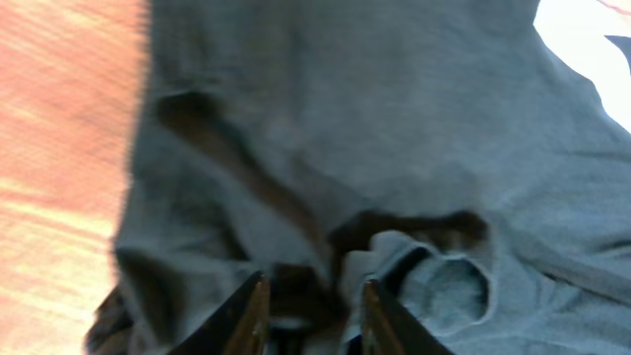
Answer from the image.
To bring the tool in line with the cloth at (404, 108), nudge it right.
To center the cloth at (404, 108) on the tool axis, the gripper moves 4 centimeters to the right and 4 centimeters up.
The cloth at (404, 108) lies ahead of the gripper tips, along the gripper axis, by 7 centimeters.
